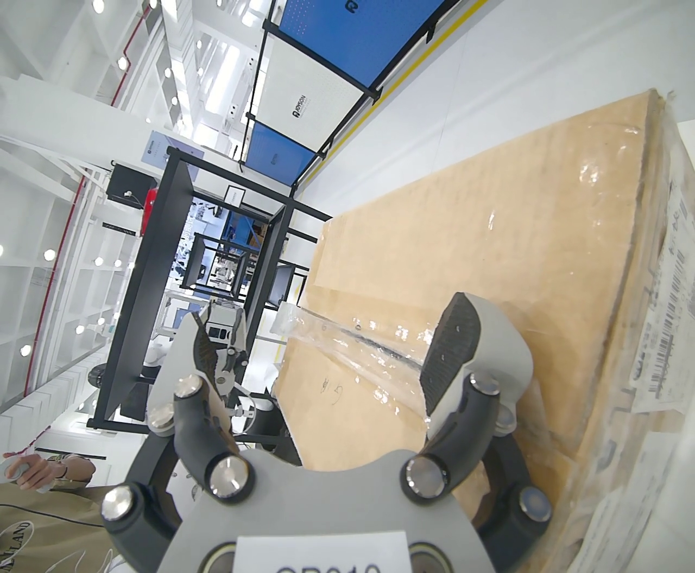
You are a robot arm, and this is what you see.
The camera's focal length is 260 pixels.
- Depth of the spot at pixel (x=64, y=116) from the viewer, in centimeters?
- 283.4 cm
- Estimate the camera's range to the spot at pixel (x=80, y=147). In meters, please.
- 2.950 m
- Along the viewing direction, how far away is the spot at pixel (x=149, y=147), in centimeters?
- 314.4 cm
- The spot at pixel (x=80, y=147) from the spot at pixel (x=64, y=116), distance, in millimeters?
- 412 mm
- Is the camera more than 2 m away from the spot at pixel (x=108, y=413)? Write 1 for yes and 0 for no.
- 0
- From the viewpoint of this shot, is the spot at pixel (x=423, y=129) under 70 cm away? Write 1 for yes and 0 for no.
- 0
